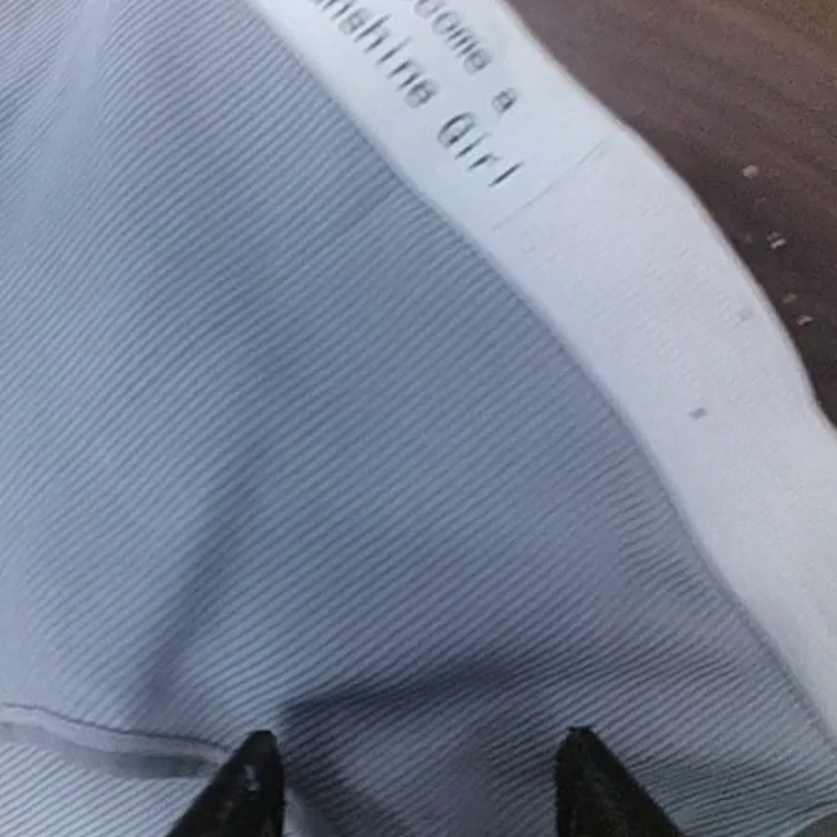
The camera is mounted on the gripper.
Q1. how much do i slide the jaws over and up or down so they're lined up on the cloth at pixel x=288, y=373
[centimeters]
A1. left 2.2; up 5.3

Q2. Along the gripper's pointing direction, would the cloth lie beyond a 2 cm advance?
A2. Yes.

